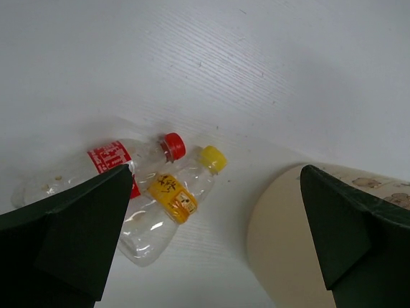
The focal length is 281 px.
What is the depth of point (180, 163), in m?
0.338
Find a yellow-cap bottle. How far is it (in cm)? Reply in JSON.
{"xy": [175, 195], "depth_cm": 29.2}
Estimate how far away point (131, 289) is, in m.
0.335
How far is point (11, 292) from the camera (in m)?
0.069
